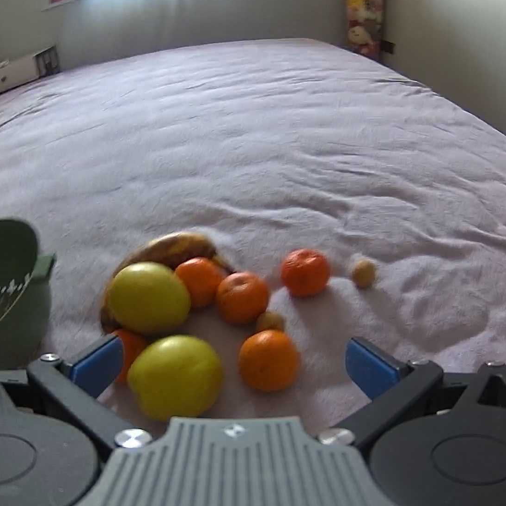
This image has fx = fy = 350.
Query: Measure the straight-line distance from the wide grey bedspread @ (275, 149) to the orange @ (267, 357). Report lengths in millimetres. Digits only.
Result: 387
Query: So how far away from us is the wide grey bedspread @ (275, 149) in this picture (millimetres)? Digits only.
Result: 543
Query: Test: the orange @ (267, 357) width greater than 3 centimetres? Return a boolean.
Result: True
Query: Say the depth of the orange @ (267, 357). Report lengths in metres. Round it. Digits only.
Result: 0.25
